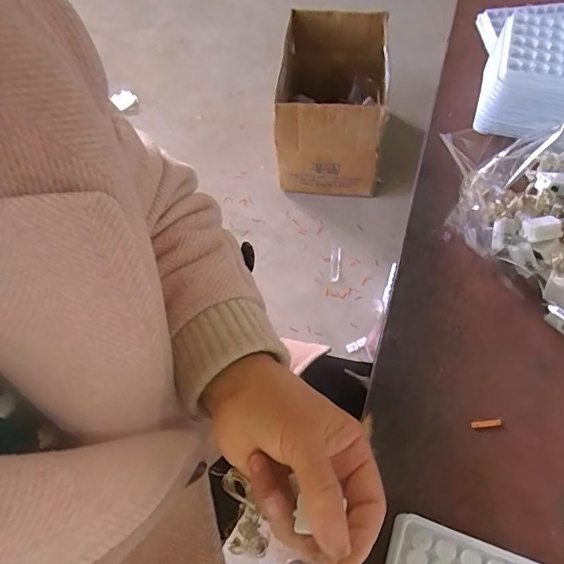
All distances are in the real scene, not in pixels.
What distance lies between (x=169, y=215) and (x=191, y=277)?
0.061m

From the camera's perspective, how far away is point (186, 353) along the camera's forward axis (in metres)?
0.303

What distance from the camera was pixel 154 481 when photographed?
9.33 inches

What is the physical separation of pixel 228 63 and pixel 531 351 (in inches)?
60.54

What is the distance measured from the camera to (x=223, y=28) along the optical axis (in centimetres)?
167.5

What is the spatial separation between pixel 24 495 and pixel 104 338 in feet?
0.264

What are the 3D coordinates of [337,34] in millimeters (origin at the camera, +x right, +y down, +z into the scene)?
(158, -696, 1282)

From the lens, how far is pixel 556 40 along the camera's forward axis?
0.417 m

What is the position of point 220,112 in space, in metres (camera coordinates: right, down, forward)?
(-0.205, -0.567, 1.537)

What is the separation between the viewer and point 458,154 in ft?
1.454

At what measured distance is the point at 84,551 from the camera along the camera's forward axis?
0.202 metres

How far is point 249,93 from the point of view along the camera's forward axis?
151.9 centimetres

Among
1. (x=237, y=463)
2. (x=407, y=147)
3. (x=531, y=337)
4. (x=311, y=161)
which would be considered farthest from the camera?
(x=407, y=147)

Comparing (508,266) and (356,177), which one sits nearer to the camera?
(508,266)

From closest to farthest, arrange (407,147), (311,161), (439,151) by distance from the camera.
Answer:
(439,151) < (311,161) < (407,147)

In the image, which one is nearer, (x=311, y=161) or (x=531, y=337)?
(x=531, y=337)

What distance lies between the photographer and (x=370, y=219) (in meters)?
1.272

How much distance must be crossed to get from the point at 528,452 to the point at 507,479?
26 mm

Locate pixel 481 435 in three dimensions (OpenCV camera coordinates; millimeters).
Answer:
(149, 114, 331)

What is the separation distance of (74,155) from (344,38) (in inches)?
49.32

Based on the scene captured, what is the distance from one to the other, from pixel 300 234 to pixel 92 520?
1090 millimetres

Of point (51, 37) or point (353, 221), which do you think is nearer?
point (51, 37)

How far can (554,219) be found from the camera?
0.353 m
